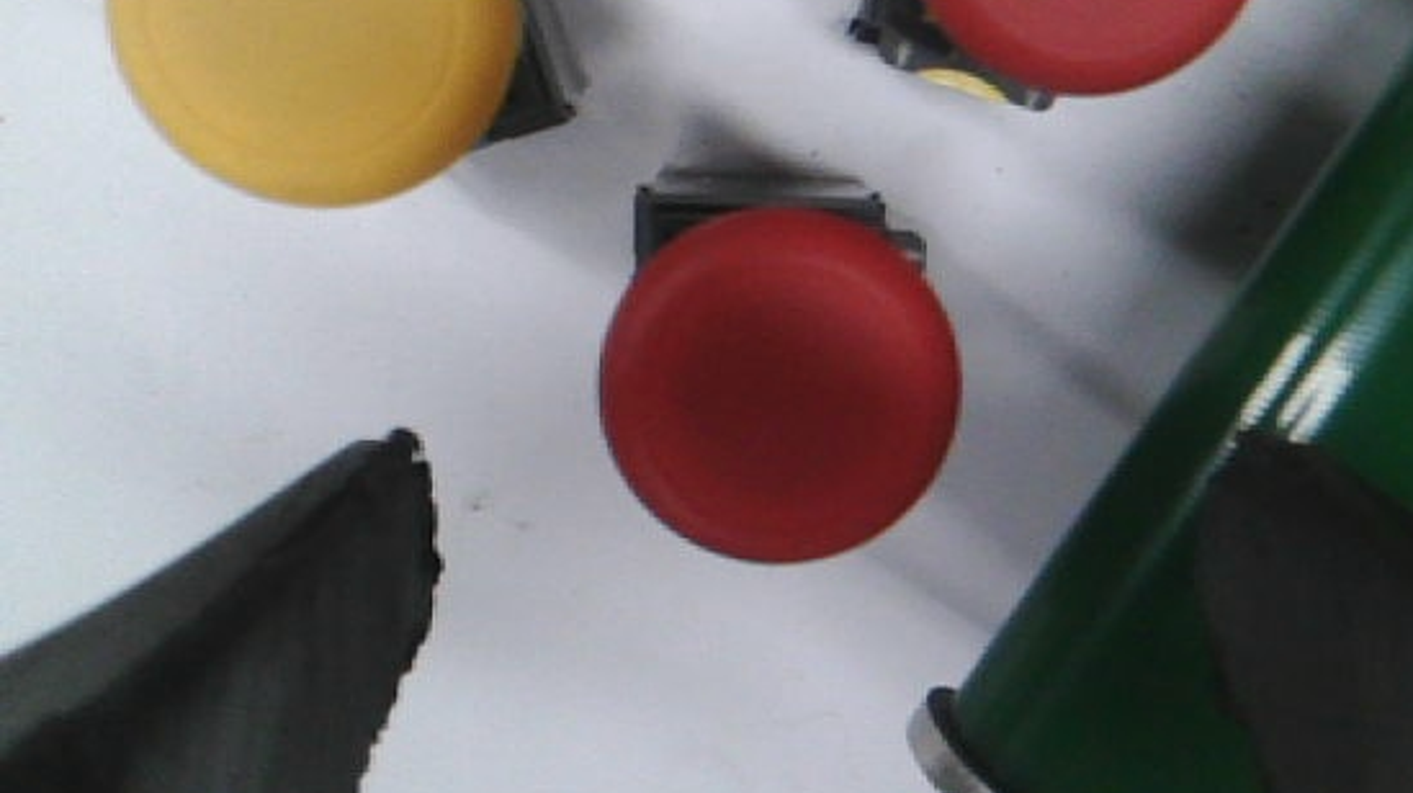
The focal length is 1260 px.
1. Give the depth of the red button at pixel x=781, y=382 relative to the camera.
13 cm
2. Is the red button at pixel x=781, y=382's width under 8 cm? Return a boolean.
true
